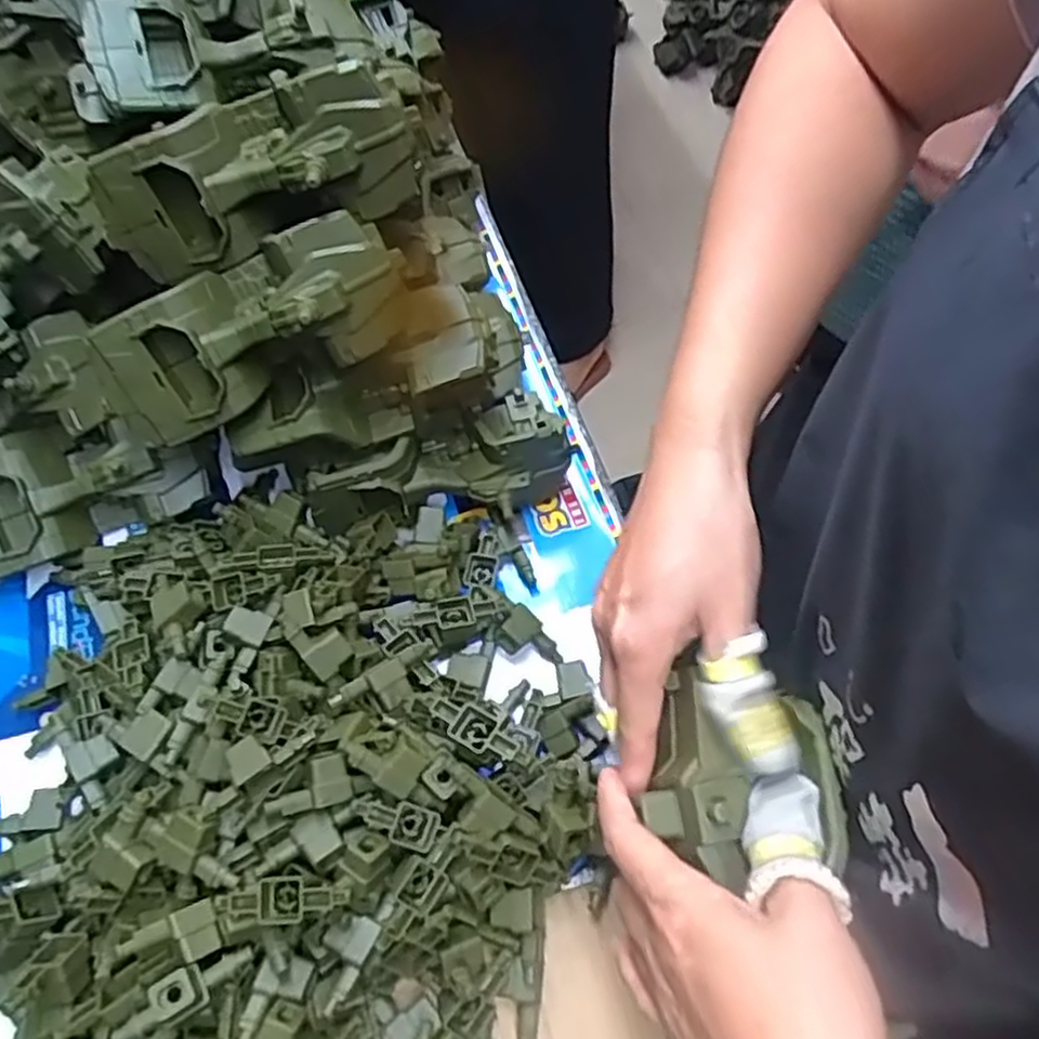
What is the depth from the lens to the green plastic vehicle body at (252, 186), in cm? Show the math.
Edge pixels: (104, 224), (409, 123)
Physical span parallel to the image plane ≈ 17.6 cm
Span in the image = √((409 - 104)² + (224 - 123)²) = 321 px
Focal length ≈ 810 px
Distance from the camera = focal length · physical span / span in the image = 810 · 17.6 / 321 = 44.4 cm
